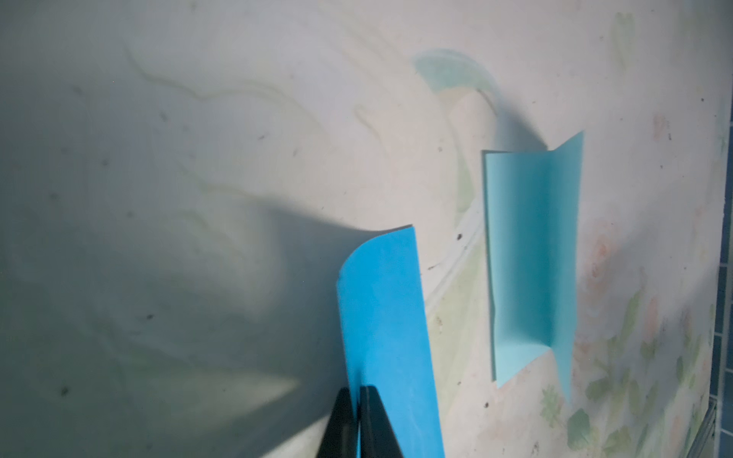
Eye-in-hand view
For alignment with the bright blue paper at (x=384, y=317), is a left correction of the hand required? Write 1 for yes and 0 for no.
0

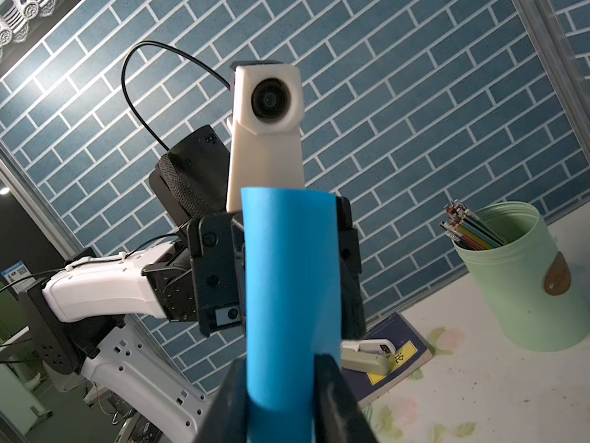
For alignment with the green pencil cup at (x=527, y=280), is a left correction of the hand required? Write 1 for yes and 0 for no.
0

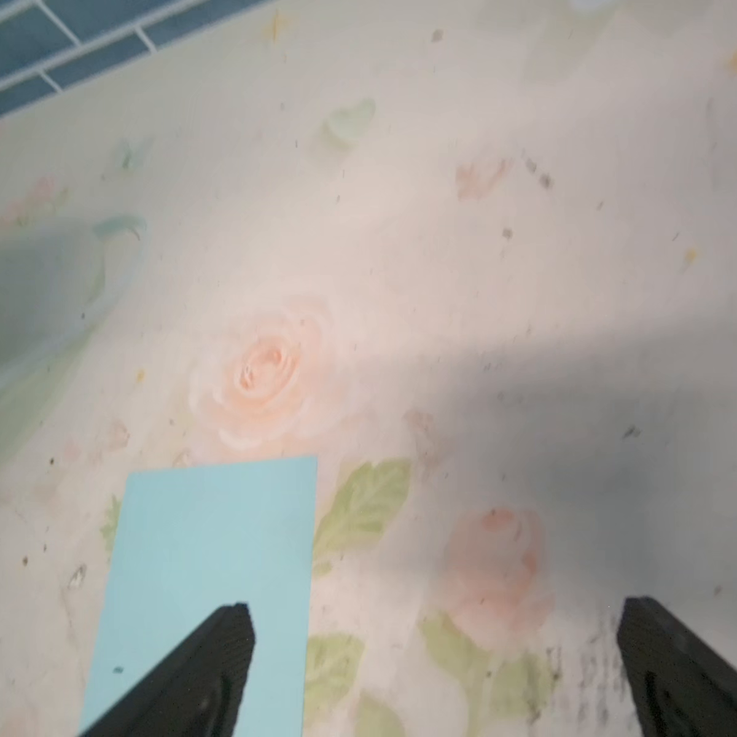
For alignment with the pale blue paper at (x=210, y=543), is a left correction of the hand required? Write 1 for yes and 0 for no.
1

